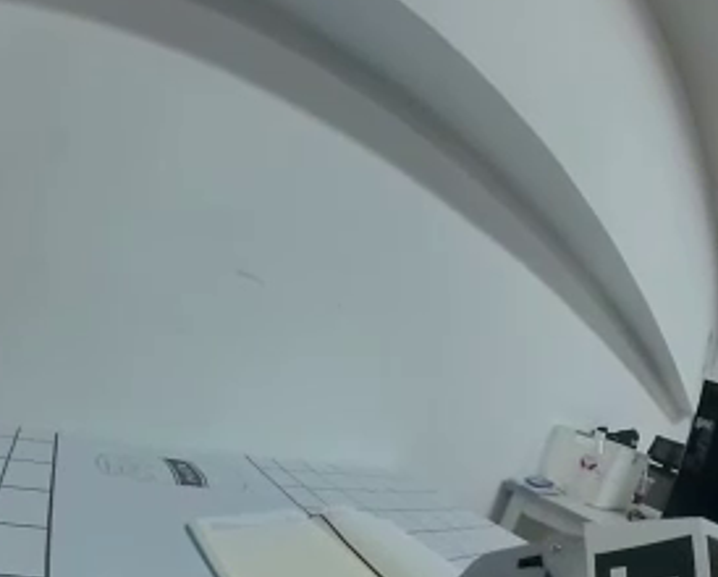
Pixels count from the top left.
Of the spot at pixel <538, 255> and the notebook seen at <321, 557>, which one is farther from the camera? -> the spot at pixel <538, 255>
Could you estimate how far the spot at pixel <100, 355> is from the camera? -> 445 mm
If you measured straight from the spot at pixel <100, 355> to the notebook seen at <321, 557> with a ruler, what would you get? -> 378 mm
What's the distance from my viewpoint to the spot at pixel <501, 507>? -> 1130 mm
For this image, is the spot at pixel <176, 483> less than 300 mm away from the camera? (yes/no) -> no
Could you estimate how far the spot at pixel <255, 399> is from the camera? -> 595 mm
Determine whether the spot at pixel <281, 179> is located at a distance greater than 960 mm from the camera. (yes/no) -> no
